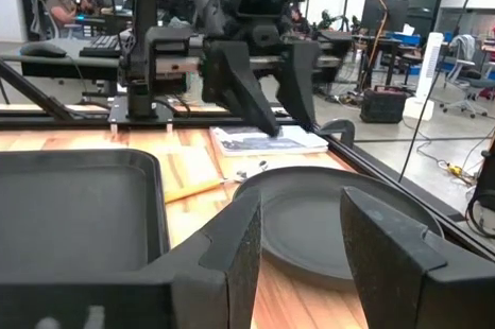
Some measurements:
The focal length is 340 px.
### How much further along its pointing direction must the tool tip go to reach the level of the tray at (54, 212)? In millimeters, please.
259 mm

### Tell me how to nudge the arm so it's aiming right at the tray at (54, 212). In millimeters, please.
275 mm to the left, 172 mm down

